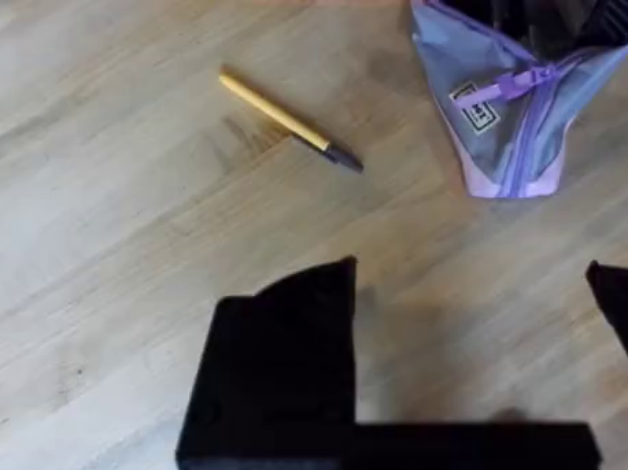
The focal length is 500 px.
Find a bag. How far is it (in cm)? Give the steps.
Pixel: (513, 93)
Opposite edges: (483, 196), (518, 41)
Size in pixels = √((518 - 483)² + (196 - 41)²) = 159 px
Real size ≈ 11.1 cm
Distance = focal length × real size / size in pixels = 500 × 11.1 / 159 = 34.9 cm
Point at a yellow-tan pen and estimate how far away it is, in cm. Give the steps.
Pixel: (311, 137)
Opposite edges: (220, 77), (362, 171)
Size in pixels = √((362 - 220)² + (171 - 77)²) = 170 px
Real size ≈ 14.5 cm
Distance = focal length × real size / size in pixels = 500 × 14.5 / 170 = 42.6 cm
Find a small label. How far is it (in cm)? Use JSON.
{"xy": [481, 117], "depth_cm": 36.7}
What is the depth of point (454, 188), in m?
0.406
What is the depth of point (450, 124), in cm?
38.8
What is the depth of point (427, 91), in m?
0.420
